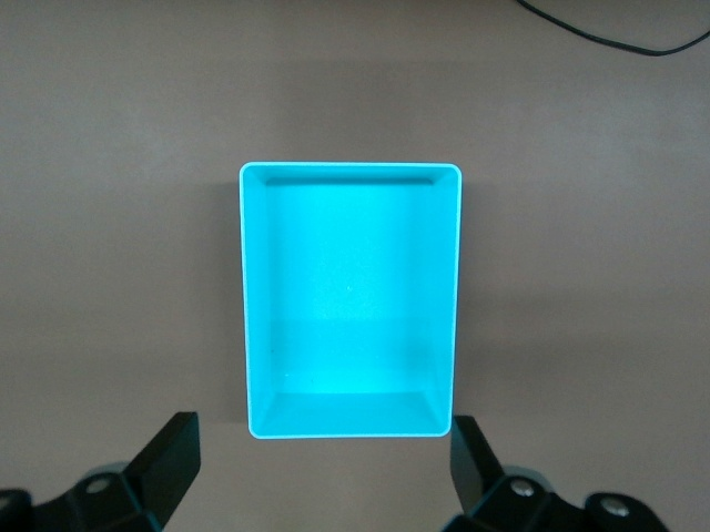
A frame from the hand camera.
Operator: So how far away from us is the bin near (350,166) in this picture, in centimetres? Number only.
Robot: 46.3
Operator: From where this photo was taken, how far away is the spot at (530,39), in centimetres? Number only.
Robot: 54.2
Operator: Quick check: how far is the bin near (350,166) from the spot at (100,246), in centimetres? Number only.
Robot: 35.8
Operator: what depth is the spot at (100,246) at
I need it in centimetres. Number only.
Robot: 56.6
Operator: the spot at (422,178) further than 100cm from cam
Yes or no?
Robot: No.
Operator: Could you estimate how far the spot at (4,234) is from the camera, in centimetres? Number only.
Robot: 56.0
